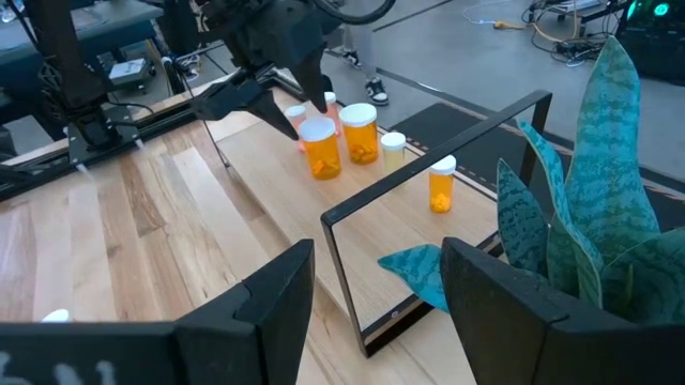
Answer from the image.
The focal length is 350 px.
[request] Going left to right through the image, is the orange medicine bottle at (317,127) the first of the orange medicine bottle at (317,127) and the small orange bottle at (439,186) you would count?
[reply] yes
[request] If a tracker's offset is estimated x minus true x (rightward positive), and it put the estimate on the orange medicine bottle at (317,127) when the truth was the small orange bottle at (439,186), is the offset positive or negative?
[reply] negative
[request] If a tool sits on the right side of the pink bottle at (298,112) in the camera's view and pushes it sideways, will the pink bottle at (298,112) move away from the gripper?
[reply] yes
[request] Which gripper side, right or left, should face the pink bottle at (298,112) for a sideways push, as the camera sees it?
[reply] left
